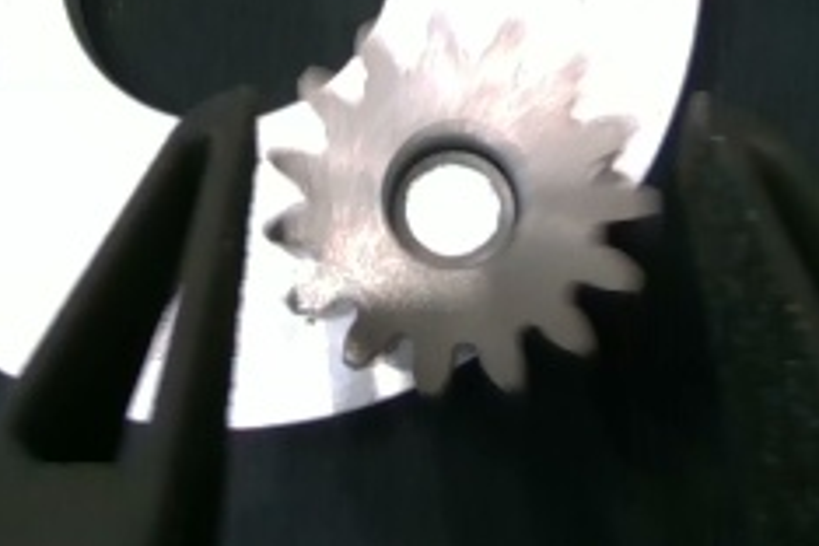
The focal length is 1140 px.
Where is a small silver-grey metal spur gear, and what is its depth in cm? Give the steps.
Pixel: (463, 183)
Endpoints: (299, 204), (656, 204)
Size in pixels = 656 − 299 = 357 px
True size ≈ 3.8 cm
Depth = focal length × true size / size in pixels = 1140 × 3.8 / 357 = 12.1 cm
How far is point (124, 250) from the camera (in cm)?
9.6
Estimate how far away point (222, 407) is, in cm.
8.9
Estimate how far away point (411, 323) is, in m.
0.121
